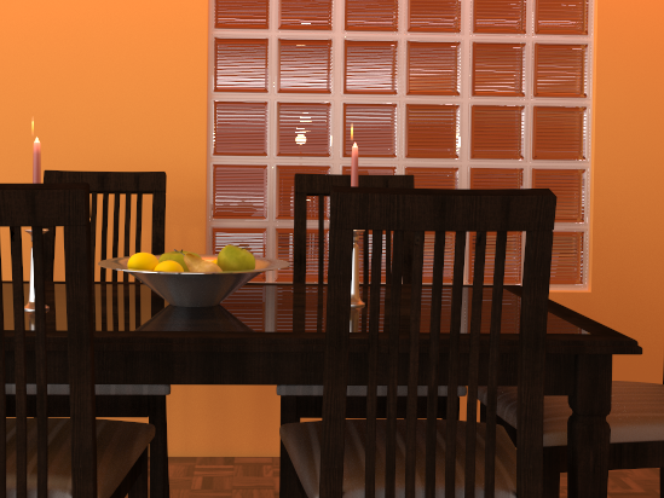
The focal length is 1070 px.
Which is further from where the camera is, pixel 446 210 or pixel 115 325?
pixel 115 325

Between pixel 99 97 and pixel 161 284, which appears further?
pixel 99 97

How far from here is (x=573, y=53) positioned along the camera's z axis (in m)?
3.02

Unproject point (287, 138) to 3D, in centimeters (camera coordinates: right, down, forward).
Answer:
(-13, -31, 298)

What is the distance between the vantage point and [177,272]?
68.0 inches

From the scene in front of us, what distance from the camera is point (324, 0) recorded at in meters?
2.95

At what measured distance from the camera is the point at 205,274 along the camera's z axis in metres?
1.76

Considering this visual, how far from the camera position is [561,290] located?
307 centimetres

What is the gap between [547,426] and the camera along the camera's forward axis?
1783 millimetres

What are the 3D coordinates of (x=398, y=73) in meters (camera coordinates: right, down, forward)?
(0.19, -0.49, 2.98)

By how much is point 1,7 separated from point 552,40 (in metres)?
1.53

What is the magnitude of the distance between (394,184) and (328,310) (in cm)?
118

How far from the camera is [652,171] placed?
3.04 meters

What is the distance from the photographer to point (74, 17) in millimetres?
2889

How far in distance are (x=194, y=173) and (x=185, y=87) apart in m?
0.24

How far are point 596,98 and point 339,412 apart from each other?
1897mm

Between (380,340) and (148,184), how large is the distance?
41.5 inches

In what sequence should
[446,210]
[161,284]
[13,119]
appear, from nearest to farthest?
[446,210], [161,284], [13,119]

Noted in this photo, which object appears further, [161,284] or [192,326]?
[161,284]

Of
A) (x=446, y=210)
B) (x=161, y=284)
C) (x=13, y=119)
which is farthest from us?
(x=13, y=119)

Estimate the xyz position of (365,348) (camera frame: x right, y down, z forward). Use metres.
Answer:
(0.05, 0.14, 1.56)

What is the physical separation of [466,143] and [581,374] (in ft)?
4.87

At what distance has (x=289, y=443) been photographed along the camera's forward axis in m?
1.67
